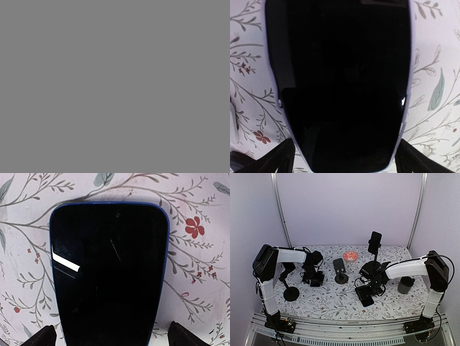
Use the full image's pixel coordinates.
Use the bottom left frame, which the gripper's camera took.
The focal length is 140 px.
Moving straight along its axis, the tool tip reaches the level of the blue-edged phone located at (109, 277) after 0.8 cm.
